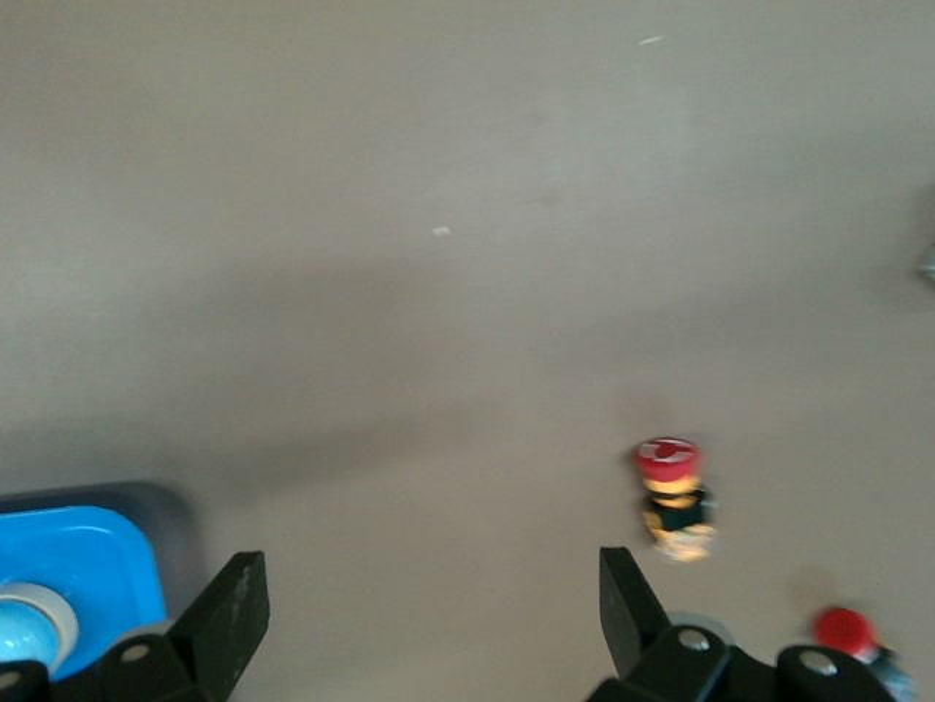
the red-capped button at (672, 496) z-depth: 14.4 inches.
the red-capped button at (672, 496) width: 1.7 inches.
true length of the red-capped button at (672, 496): 3.3 inches.
